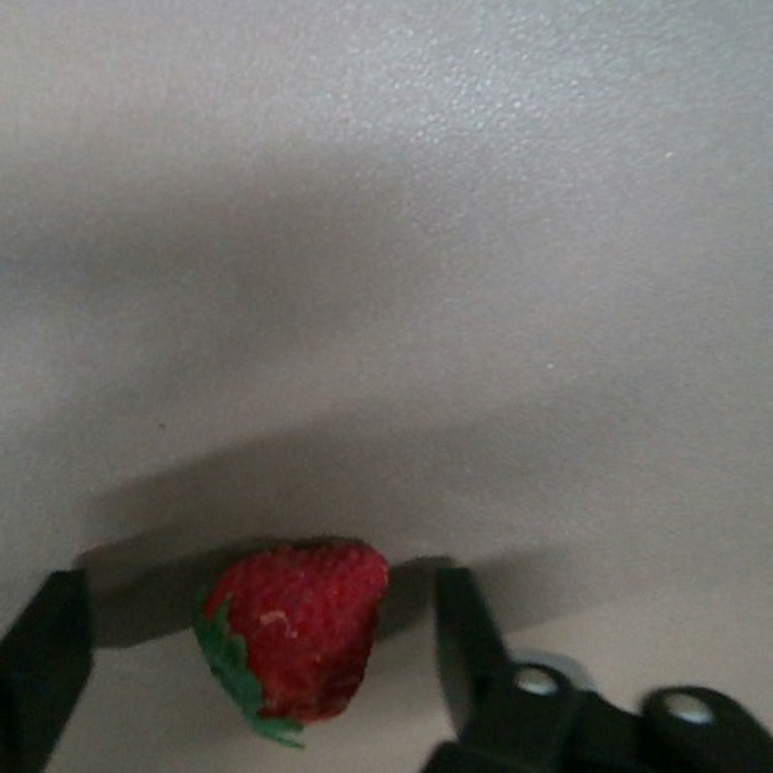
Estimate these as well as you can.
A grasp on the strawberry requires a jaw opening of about 36 millimeters.
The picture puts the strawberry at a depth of 130 millimeters.
